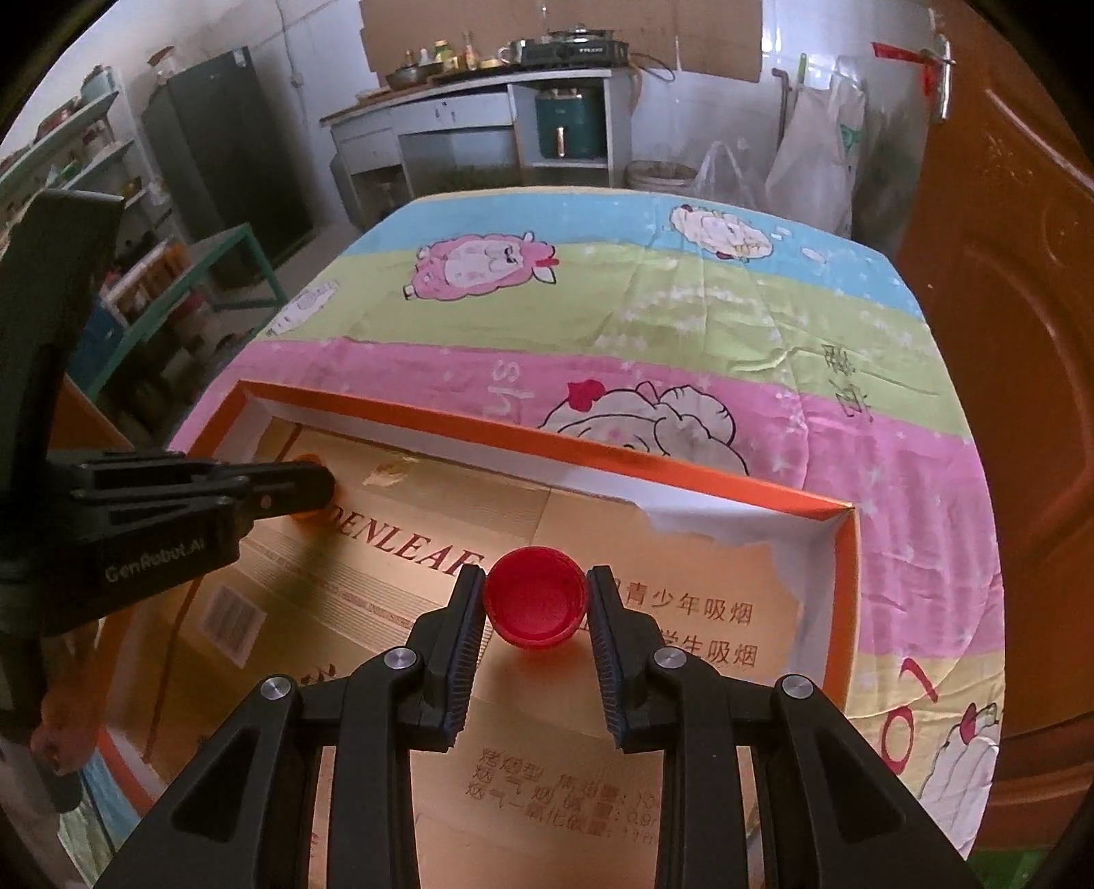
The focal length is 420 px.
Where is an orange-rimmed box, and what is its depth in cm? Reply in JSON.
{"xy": [746, 569], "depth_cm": 13.6}
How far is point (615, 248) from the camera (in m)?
0.277
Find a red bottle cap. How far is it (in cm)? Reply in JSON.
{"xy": [533, 593], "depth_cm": 11.6}
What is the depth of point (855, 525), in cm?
10.9
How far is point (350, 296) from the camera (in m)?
0.288
